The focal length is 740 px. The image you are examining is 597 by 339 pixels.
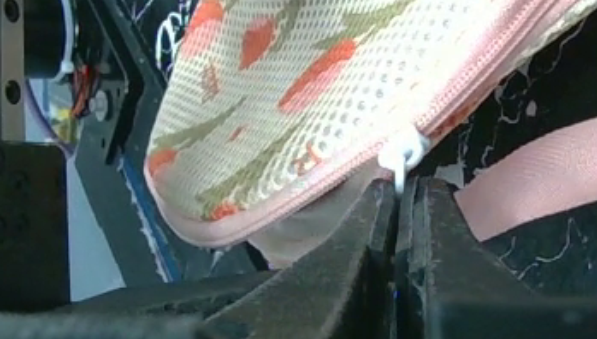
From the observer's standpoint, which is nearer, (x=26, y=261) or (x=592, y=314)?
(x=592, y=314)

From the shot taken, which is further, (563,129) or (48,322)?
(563,129)

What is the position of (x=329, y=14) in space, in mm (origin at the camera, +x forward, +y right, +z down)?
(185, 8, -39)

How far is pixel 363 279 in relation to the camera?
94 millimetres

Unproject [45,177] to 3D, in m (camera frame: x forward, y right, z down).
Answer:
(0.191, -0.058, 0.001)

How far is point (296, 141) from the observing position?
0.174m

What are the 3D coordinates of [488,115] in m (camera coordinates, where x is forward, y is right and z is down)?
(0.224, 0.059, -0.017)

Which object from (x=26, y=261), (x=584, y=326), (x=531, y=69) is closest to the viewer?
(x=584, y=326)

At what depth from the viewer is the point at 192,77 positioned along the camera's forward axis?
22.8 cm

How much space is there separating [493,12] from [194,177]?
99 mm

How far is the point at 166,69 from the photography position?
16.62 inches

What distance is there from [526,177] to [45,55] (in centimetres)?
37.6

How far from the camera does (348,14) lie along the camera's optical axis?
178 millimetres

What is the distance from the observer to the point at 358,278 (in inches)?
3.66

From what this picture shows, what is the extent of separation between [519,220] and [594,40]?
0.189 ft

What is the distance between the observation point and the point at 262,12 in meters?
0.210

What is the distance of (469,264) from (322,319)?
0.025m

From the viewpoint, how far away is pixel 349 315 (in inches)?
3.23

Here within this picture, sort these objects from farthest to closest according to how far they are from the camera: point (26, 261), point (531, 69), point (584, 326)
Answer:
1. point (531, 69)
2. point (26, 261)
3. point (584, 326)

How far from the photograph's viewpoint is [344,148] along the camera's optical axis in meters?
0.156

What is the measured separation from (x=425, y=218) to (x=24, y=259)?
0.354 ft

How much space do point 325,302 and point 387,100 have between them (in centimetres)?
7.6

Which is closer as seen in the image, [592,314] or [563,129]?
[592,314]
